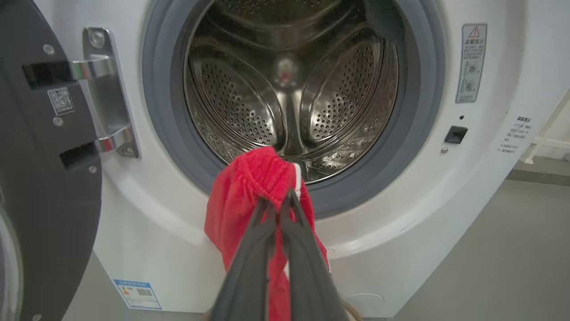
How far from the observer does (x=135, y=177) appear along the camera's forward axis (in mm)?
268

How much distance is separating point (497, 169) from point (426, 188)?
82 millimetres

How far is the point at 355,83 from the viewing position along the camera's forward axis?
0.532 meters

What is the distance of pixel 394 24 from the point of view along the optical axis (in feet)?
0.702

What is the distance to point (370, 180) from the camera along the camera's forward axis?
0.287 meters

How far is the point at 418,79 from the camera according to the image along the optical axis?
0.723ft

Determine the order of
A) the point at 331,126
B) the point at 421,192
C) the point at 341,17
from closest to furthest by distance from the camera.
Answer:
the point at 421,192 < the point at 341,17 < the point at 331,126

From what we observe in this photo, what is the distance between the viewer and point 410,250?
33.6 centimetres

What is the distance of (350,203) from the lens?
301 mm

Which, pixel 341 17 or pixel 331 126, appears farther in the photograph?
pixel 331 126

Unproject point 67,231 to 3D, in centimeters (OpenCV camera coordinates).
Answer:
(-19.9, 6.9, 19.0)

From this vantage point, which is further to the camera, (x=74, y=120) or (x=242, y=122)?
(x=242, y=122)

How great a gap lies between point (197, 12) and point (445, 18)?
22.4 centimetres

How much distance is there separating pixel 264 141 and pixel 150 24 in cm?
43.2

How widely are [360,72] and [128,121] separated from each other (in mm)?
482

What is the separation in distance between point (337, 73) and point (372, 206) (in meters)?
0.338

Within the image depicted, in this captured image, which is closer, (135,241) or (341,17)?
(135,241)

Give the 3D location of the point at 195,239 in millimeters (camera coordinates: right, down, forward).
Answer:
(-129, 120, 312)

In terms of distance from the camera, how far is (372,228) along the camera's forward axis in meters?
0.328

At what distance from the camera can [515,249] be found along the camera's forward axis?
0.676 meters

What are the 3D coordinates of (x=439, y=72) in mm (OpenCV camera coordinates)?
(156, -84, 214)

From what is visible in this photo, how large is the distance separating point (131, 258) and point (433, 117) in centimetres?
45.9

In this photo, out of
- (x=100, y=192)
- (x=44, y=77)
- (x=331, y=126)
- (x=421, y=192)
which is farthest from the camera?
(x=331, y=126)
